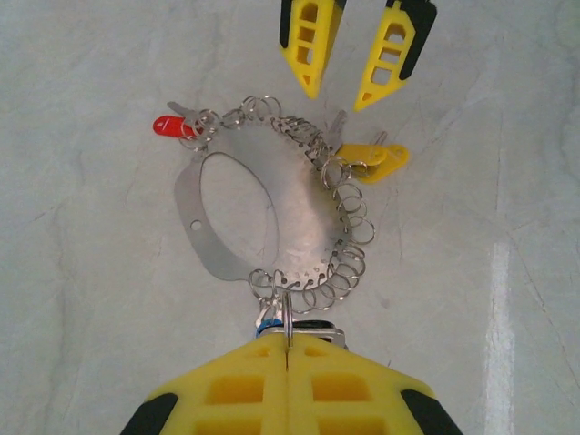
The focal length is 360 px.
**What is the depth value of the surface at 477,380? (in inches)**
That's 8.5 in.

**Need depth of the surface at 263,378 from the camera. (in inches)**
The depth is 2.7 in.

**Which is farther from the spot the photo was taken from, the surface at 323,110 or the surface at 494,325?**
The surface at 323,110 is the more distant one.

